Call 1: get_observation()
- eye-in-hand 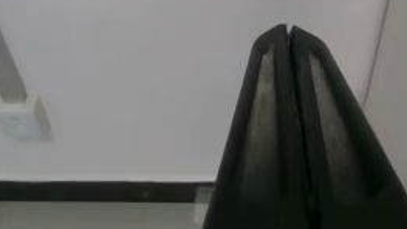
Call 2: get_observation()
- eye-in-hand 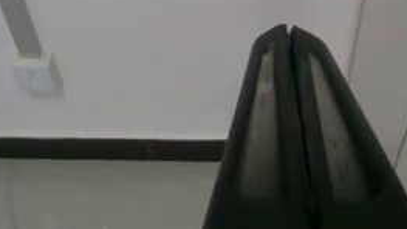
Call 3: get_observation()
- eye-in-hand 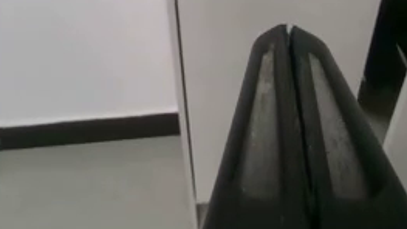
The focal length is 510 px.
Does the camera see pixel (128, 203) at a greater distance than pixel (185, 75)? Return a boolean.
true
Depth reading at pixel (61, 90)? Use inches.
38
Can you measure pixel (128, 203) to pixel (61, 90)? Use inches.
10
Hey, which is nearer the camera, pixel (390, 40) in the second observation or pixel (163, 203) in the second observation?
pixel (390, 40) in the second observation
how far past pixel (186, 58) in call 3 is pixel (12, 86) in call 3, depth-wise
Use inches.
15
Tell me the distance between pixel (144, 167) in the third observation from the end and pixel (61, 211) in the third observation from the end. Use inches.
8
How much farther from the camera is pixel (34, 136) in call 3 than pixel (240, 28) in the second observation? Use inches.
10
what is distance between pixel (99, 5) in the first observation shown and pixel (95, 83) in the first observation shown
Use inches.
6
